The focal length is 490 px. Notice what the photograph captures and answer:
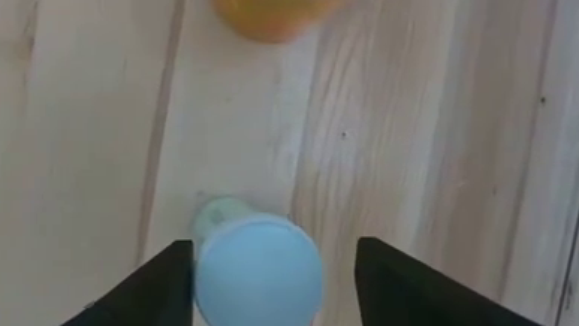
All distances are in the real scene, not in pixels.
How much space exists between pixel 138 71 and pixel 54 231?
5.7 centimetres

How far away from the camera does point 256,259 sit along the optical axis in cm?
9.3

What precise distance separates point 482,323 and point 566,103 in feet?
0.449

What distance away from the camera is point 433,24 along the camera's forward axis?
16.9cm

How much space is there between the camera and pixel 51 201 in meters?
0.142

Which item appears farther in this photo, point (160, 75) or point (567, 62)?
point (567, 62)

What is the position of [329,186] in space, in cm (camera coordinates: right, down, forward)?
(1.2, 0.8, 16.2)

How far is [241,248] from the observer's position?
93 mm

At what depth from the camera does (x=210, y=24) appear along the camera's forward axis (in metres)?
0.152

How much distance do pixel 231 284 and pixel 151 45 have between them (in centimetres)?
8.8

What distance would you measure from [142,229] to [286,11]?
0.258 ft

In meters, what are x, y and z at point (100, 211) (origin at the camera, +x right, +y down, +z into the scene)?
(-0.060, 0.015, 0.146)

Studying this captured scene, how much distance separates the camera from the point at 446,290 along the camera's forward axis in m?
0.079

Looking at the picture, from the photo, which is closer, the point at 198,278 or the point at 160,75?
the point at 198,278

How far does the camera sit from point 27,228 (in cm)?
14.1

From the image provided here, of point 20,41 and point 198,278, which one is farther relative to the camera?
point 20,41

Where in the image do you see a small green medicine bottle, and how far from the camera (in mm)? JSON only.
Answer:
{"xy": [256, 275], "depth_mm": 94}

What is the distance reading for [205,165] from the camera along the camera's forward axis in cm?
15.3
